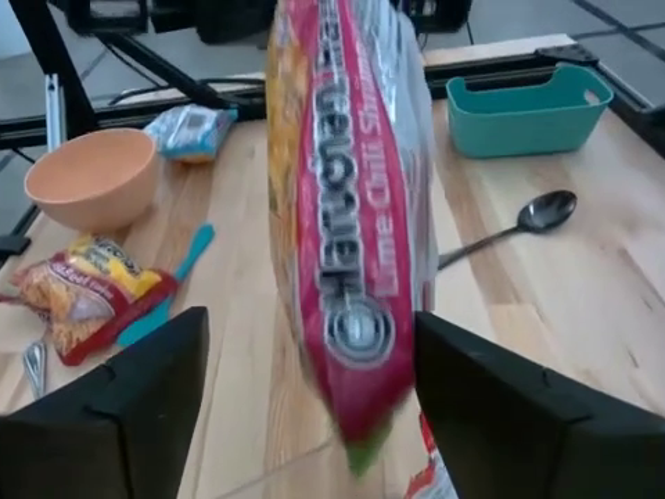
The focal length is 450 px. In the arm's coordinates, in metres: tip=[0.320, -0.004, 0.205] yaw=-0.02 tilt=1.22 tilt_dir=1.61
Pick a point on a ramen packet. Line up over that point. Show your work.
Ramen packet: at (87, 289)
Spot straight below the gripper: (310, 327)
Gap right in the image ≈ -0.194 m
Gap up in the image ≈ 0.202 m
Image right, in the arm's axes = (cos(yaw), sin(yaw)) = (cos(-0.02), sin(-0.02)) = (1.000, -0.020)
Image up, in the arm's axes = (-sin(yaw), cos(yaw)) = (0.020, 1.000)
Move = gap right × image right + gap up × image up = -0.194 × (1.000, -0.020) + 0.202 × (0.020, 1.000) = (-0.190, 0.206) m
Goal = tip + move = (0.320, -0.004) + (-0.190, 0.206) = (0.130, 0.202) m
Distance to move = √((-0.190)² + 0.206²) = 0.280 m
Lined up to begin with (within 0.02 m)? 0.280 ≥ 0.02, so no
